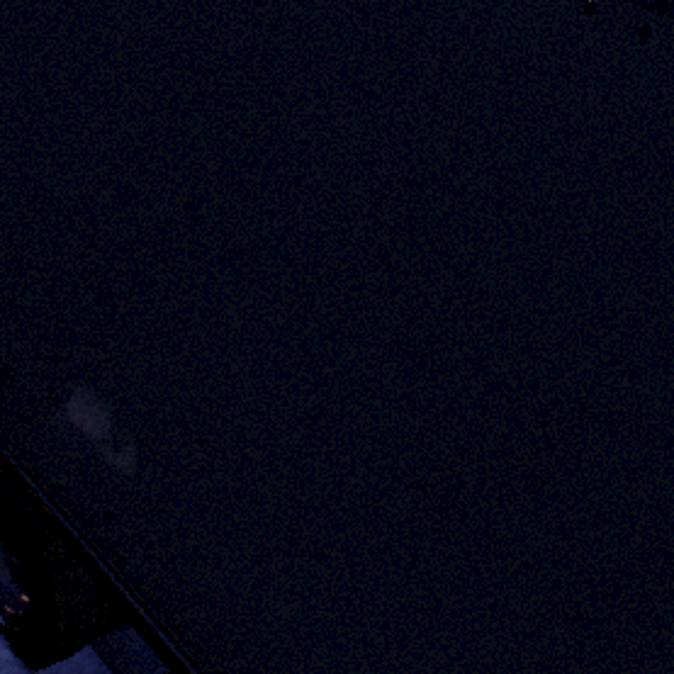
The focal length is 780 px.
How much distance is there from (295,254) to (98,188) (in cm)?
90

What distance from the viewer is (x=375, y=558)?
2.24 meters

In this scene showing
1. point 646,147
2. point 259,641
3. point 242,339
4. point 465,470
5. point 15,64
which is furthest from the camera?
point 15,64

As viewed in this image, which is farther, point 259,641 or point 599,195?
point 259,641

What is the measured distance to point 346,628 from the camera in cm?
236

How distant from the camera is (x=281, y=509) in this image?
95.6 inches

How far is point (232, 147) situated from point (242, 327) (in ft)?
1.75

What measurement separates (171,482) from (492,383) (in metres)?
1.33

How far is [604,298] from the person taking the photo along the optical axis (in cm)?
173

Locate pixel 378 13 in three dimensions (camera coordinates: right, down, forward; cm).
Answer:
(9, -77, 192)

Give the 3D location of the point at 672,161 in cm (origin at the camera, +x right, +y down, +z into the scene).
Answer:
(65, -34, 161)

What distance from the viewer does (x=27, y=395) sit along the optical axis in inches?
126

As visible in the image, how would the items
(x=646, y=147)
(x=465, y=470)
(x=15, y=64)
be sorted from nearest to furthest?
(x=646, y=147) < (x=465, y=470) < (x=15, y=64)

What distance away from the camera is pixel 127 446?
9.34ft

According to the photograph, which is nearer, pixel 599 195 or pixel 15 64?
pixel 599 195

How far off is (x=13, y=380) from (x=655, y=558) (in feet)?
8.51

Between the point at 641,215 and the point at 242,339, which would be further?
the point at 242,339

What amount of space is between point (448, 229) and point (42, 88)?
5.56 ft

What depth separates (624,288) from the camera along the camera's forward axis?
5.59 ft

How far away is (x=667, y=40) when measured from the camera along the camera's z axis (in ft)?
5.16

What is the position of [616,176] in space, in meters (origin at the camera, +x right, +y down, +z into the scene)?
(0.56, -0.33, 1.67)

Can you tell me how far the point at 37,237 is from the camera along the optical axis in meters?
2.94

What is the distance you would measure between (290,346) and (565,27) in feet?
3.55
